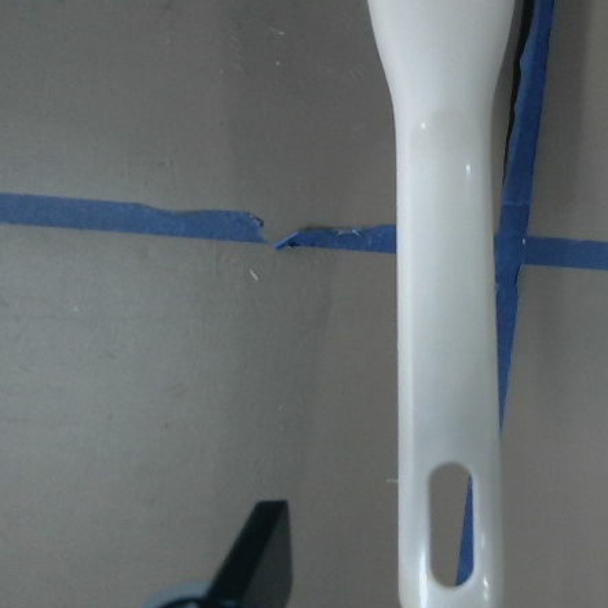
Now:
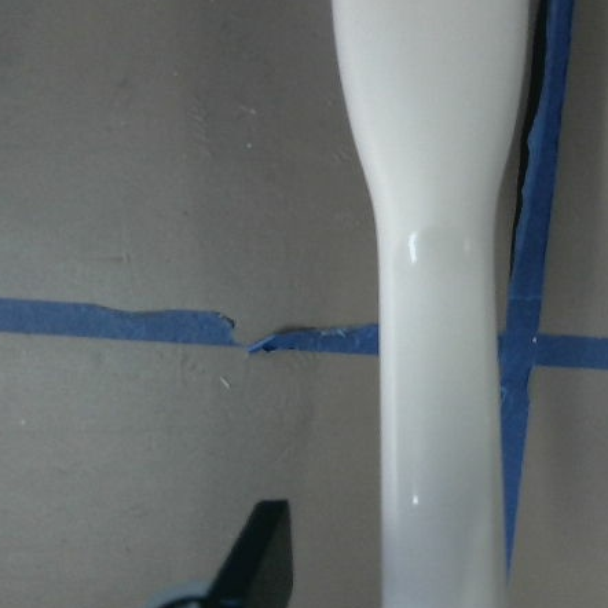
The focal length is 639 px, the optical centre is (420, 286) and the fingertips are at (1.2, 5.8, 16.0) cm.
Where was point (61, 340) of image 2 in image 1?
[111, 235]
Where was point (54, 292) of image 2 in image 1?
[105, 192]
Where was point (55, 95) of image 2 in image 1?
[108, 15]
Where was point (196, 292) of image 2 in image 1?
[229, 194]
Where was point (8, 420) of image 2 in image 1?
[64, 307]
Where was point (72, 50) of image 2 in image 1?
out of view
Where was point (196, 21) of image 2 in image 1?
out of view
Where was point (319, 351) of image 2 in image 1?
[336, 248]
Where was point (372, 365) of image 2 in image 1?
[382, 260]
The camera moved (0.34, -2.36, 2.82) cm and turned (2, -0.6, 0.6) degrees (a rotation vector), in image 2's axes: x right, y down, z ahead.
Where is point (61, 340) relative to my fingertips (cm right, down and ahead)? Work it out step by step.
In image 1: (111, 235)
Lens distortion: small
Corrected for the turn = (111, 235) rotated by (-2, 0.6, -0.6) degrees = (119, 261)
Parallax in y = 261 - 340 = -79 px
Pixels from centre = 261 - 286 = -25 px
Depth = (focal length × move down - pixels from centre × move ahead) / parallax = (639 × (-2.36) - (-25) × 2.82) / (-79) = (-1508.04 - (-70.5)) / (-79) = -1437.54 / (-79) = 18.2 cm
Right of the camera = (x - centre x) × depth / focal length = (61 - 420) × 18.2 / 639 = -10.2 cm
Down from the camera = (y - centre y) × depth / focal length = (340 - 286) × 18.2 / 639 = 1.5 cm
From the fingertips = (right, down, depth) - fingertips = (-10.2, 1.5, 18.2) - (1.2, 5.8, 16.0) = (-11.4, -4.3, 2.2) cm
Between the fingers? no
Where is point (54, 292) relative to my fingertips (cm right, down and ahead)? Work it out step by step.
In image 1: (105, 192)
Lens distortion: small
Corrected for the turn = (105, 192) rotated by (-2, 0.6, -0.6) degrees = (114, 218)
Parallax in y = 218 - 292 = -74 px
Pixels from centre = 218 - 286 = -68 px
Depth = (focal length × move down - pixels from centre × move ahead) / parallax = (639 × (-2.36) - (-68) × 2.82) / (-74) = (-1508.04 - (-191.76)) / (-74) = -1316.28 / (-74) = 17.8 cm
Right of the camera = (x - centre x) × depth / focal length = (54 - 420) × 17.8 / 639 = -10.2 cm
Down from the camera = (y - centre y) × depth / focal length = (292 - 286) × 17.8 / 639 = 0.2 cm
From the fingertips = (right, down, depth) - fingertips = (-10.2, 0.2, 17.8) - (1.2, 5.8, 16.0) = (-11.4, -5.6, 1.8) cm
Between the fingers? no
